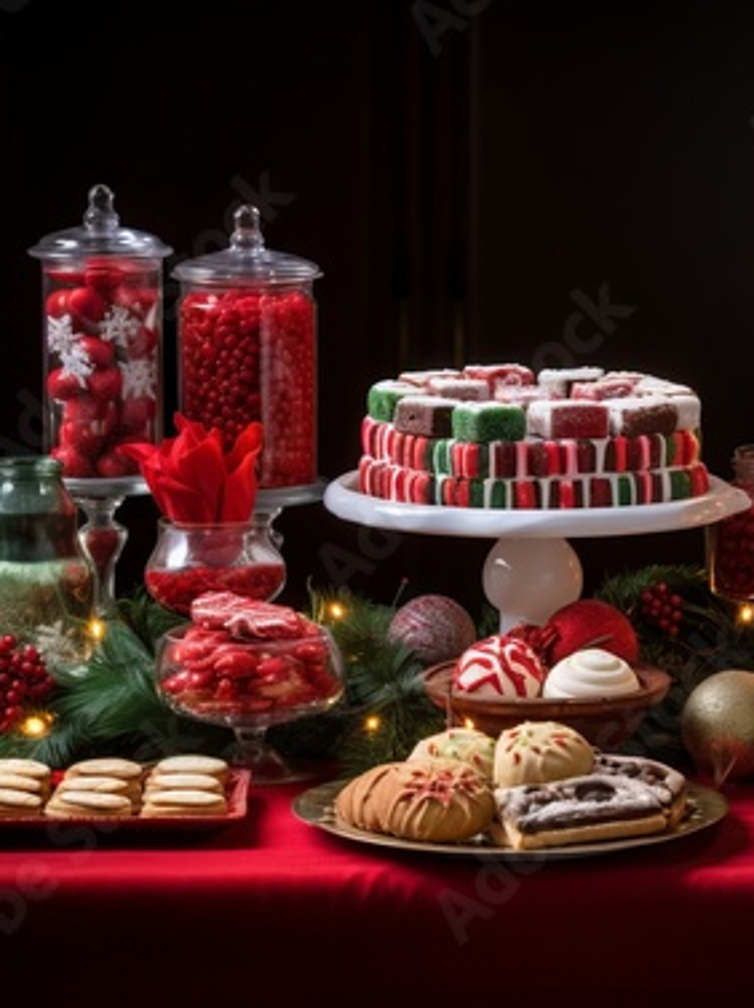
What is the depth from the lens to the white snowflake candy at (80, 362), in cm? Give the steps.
Edge pixels: (70, 345), (85, 386)
Actual size across the line of sight ≈ 4.7 cm
Size in pixels = √((85 − 70)² + (386 − 345)²) = 44 px
Focal length ≈ 2660 px
Distance from the camera = focal length × actual size ÷ size in pixels = 2660 × 4.7 ÷ 44 = 284.1 cm
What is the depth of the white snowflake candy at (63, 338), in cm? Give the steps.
Edge pixels: (60, 316), (60, 356)
Actual size across the line of sight ≈ 4.3 cm
Size in pixels = 356 − 316 = 40 px
Distance from the camera = focal length × actual size ÷ size in pixels = 2660 × 4.3 ÷ 40 = 285.9 cm
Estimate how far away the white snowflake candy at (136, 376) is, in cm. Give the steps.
Edge pixels: (138, 359), (138, 398)
Actual size across the line of sight ≈ 4.2 cm
Size in pixels = 398 − 359 = 39 px
Distance from the camera = focal length × actual size ÷ size in pixels = 2660 × 4.2 ÷ 39 = 286.5 cm
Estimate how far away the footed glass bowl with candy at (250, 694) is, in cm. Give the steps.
Edge pixels: (157, 663), (302, 778)
Actual size across the line of sight ≈ 17.2 cm
Size in pixels = √((302 − 157)² + (778 − 663)²) = 185 px
Distance from the camera = focal length × actual size ÷ size in pixels = 2660 × 17.2 ÷ 185 = 247.3 cm
